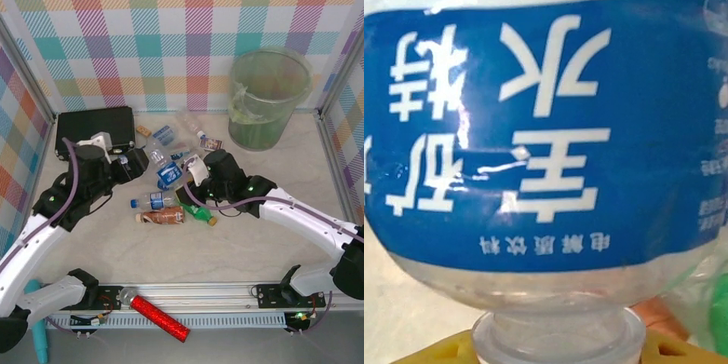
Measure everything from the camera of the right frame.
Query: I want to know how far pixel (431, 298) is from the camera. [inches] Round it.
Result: 14 inches.
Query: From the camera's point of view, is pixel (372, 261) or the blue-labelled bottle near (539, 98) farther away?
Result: Pixel (372, 261).
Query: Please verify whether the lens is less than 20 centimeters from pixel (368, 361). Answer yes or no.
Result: No.
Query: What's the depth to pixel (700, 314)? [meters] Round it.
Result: 0.25 meters.
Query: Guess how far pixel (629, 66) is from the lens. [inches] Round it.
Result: 2 inches.
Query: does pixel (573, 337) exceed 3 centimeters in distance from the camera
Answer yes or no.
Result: Yes.
